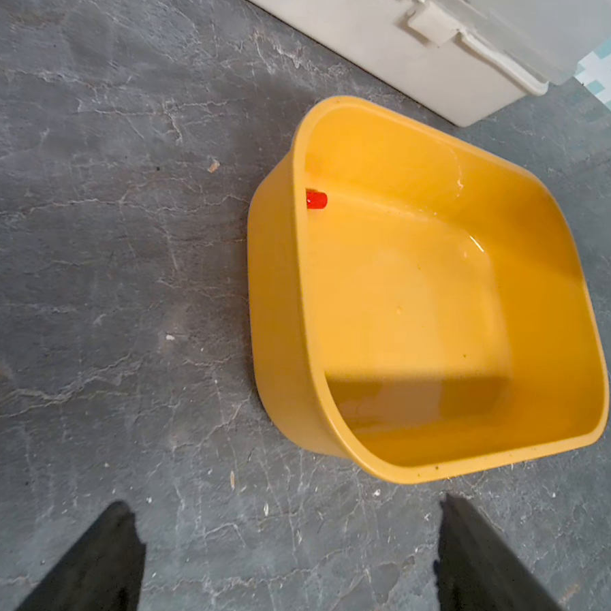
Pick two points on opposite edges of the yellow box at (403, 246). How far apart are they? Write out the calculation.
Actual size ≈ 16.3 cm
Edge pixels: (373, 104), (452, 475)
Size in pixels = √((452 − 373)² + (475 − 104)²) = 379 px
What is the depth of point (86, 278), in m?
0.193
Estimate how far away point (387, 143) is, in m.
0.251
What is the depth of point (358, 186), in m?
0.288
